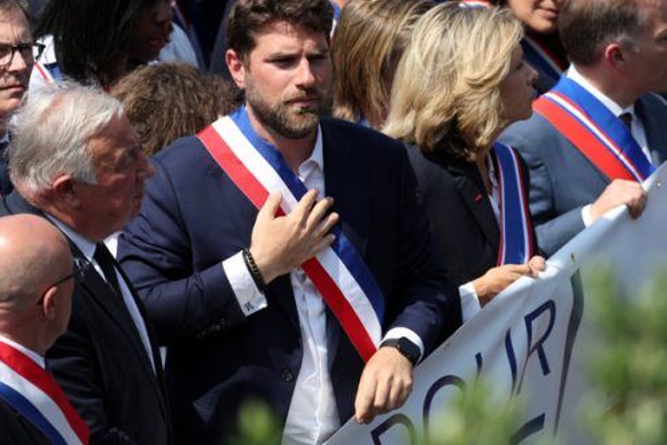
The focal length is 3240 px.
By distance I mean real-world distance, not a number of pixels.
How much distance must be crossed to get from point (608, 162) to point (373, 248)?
2.53m

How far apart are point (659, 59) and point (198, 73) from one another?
2.14 metres

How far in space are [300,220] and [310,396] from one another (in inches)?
21.8

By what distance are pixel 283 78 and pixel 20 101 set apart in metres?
1.02

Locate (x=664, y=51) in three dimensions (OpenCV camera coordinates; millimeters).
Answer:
(1262, -650, 12368)

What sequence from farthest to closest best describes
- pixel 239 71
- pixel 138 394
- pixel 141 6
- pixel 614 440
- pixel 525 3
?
pixel 525 3, pixel 141 6, pixel 239 71, pixel 138 394, pixel 614 440

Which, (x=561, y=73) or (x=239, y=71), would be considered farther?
(x=561, y=73)

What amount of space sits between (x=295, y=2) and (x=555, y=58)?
4901mm

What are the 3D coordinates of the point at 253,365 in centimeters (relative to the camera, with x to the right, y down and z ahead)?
(-23, 41, 925)

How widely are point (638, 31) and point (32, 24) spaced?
90.5 inches

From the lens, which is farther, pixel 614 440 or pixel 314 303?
pixel 314 303

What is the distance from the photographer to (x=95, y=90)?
28.2ft

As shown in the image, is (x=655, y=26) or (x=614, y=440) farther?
(x=655, y=26)

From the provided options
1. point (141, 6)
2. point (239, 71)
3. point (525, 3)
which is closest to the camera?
point (239, 71)

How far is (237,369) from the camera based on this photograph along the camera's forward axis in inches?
365

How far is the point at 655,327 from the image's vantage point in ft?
9.22

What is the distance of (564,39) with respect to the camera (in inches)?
499

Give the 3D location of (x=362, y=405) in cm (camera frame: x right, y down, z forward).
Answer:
(8, 50, 884)

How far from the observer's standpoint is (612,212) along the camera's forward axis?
11142 mm

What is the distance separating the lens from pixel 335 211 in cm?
958

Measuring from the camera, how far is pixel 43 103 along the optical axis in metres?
8.47

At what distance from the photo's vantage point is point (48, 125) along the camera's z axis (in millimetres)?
8373

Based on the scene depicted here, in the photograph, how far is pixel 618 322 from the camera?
9.17 ft
